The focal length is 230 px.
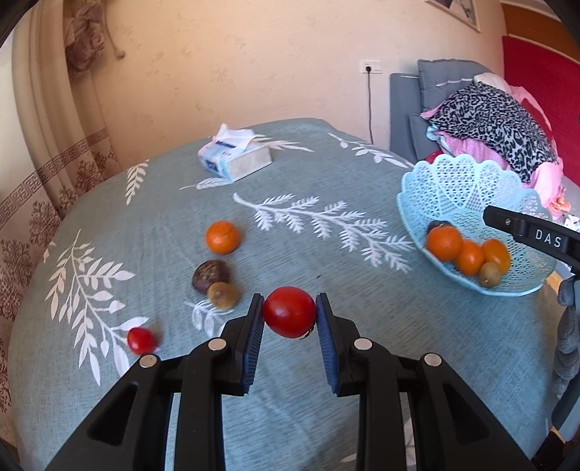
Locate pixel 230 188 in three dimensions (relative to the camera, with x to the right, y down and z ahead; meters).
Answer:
(-0.100, -0.078, 0.374)

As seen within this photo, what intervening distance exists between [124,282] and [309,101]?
127.3cm

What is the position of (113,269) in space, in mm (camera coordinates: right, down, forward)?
(-256, 48, 264)

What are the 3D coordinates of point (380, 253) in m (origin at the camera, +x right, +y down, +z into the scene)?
(0.100, 0.019, 0.243)

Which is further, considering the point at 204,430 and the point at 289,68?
the point at 289,68

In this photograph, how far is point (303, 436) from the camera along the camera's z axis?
11.5 centimetres

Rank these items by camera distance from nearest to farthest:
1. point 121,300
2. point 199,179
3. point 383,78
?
1. point 121,300
2. point 199,179
3. point 383,78

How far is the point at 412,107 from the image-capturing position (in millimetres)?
1251

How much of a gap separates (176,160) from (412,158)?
57.99 inches

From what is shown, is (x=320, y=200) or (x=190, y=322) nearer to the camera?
(x=190, y=322)

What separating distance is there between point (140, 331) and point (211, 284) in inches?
3.46

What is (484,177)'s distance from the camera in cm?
23.7

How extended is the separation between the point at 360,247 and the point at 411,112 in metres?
1.514

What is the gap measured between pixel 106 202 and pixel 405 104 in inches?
65.95

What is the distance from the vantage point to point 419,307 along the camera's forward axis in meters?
0.186

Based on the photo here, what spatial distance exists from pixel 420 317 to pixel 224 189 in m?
0.339

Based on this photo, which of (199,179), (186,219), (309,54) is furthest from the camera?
(309,54)

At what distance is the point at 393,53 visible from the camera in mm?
1110

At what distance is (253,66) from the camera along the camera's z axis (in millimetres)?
945

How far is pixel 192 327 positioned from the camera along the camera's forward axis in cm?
19.7

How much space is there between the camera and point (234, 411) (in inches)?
5.30

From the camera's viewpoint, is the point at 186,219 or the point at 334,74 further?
the point at 334,74

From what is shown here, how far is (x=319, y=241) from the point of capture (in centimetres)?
26.7
